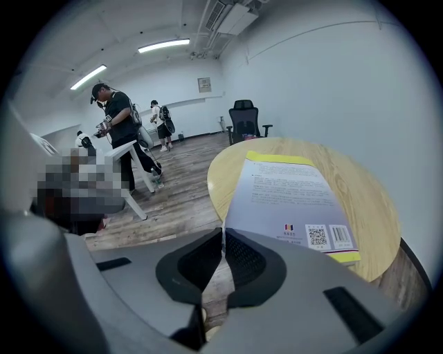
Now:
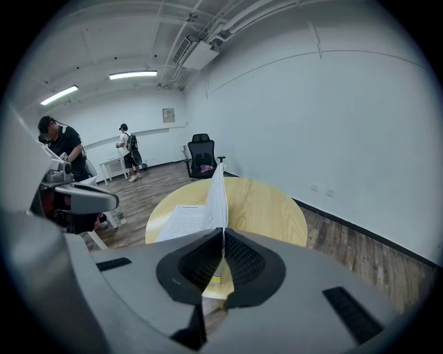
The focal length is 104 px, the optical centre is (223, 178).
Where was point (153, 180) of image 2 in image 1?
[190, 150]
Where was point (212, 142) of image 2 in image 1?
[256, 109]
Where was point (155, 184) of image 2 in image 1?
[192, 153]
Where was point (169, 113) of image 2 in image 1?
[205, 83]
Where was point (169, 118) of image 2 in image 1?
[205, 88]
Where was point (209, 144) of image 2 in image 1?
[252, 112]
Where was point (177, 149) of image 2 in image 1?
[214, 120]
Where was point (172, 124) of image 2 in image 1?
[208, 93]
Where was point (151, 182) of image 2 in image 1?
[189, 151]
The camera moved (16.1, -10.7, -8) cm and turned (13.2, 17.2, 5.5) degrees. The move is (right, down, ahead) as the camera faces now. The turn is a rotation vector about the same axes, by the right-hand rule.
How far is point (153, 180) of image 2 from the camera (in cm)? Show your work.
Match in image 1: (190, 150)
Lens distortion: too large to triangulate
Depth ≈ 250.4 cm
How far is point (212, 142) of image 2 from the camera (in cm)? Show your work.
Match in image 1: (256, 109)
Lens distortion: too large to triangulate
Depth ≈ 201.5 cm
